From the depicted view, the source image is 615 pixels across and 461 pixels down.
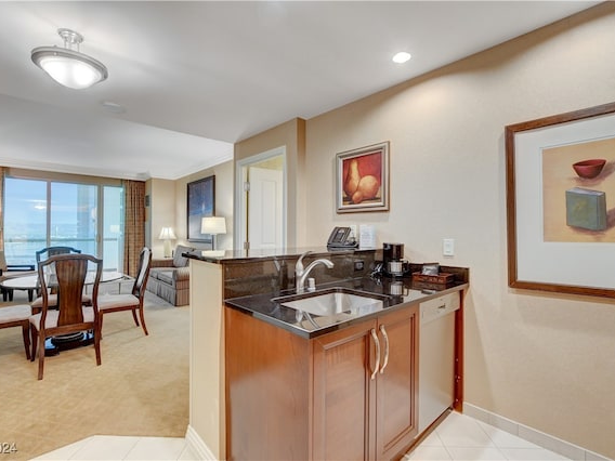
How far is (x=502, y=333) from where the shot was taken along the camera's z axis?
1.95 meters

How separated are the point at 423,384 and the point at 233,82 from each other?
2494 millimetres

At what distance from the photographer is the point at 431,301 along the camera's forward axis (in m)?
1.81

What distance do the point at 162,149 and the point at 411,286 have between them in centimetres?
486

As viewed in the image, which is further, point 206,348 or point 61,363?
point 61,363

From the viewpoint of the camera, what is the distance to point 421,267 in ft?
7.53

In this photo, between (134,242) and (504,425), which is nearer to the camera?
(504,425)

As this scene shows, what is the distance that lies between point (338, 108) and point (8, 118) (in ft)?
13.6

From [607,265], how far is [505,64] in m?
1.30

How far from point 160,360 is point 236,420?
5.83 feet

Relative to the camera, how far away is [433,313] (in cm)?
184

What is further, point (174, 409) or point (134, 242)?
point (134, 242)

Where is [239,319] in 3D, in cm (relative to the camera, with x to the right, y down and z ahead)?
(-33, 43, 148)

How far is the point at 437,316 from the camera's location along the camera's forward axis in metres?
1.88

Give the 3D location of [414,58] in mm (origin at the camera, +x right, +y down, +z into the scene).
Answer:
(726, -1170, 2107)

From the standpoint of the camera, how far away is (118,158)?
19.4 ft

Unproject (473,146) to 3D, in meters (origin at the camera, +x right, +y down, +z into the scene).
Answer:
(1.11, -0.56, 2.07)

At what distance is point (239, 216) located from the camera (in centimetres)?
395

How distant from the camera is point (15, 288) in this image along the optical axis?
3338mm

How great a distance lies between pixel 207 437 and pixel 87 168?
7.18 meters

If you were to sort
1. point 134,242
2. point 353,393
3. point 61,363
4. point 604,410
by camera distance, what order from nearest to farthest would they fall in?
point 353,393
point 604,410
point 61,363
point 134,242

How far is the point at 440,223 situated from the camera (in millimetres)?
2229

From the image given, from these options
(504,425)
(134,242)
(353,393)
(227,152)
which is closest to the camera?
(353,393)
